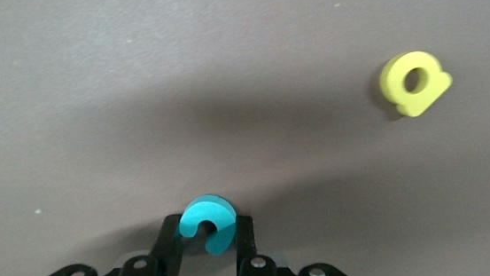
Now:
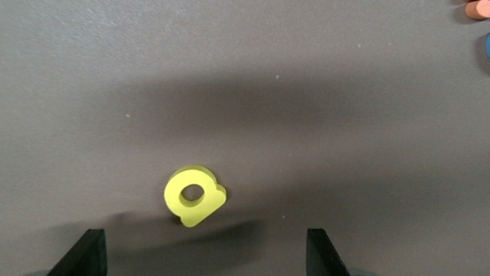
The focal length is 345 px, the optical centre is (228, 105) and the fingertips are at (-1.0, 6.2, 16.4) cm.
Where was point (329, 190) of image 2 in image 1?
out of view
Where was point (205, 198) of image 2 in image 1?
[430, 81]
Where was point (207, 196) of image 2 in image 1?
[432, 80]
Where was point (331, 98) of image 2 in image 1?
out of view
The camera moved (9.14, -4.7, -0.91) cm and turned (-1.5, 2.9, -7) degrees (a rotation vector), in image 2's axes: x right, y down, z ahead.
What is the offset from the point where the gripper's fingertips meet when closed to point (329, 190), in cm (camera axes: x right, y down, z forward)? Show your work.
In image 1: out of view, so can't triangulate
Depth ≈ 17.2 cm
Right of the camera = (x - centre x) × depth / focal length = (329 - 228) × 17.2 / 345 = 5.0 cm
Down from the camera = (y - centre y) × depth / focal length = (190 - 105) × 17.2 / 345 = 4.2 cm
From the fingertips = (right, down, depth) - fingertips = (5.0, 4.2, 17.2) - (-1.0, 6.2, 16.4) = (6.0, -2.0, 0.8) cm
Between the fingers? no
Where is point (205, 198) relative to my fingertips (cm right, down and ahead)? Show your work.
In image 1: (430, 81)
Lens distortion: small
Without the rotation = (430, 81) rotated by (1.5, -2.9, 7) degrees = (409, 96)
Disparity in x = 409 - 205 = 204 px
Pixels from centre = 409 - 228 = 181 px
Depth = (focal length × move right - pixels from centre × move ahead) / disparity = (345 × 9.14 - 181 × (-0.91)) / 204 = (3153.3 - (-164.71)) / 204 = 3318.01 / 204 = 16.3 cm
Right of the camera = (x - centre x) × depth / focal length = (205 - 228) × 16.3 / 345 = -1.1 cm
Down from the camera = (y - centre y) × depth / focal length = (198 - 105) × 16.3 / 345 = 4.4 cm
From the fingertips = (right, down, depth) - fingertips = (-1.1, 4.4, 16.3) - (-1.0, 6.2, 16.4) = (-0.1, -1.8, -0.1) cm
Between the fingers? no
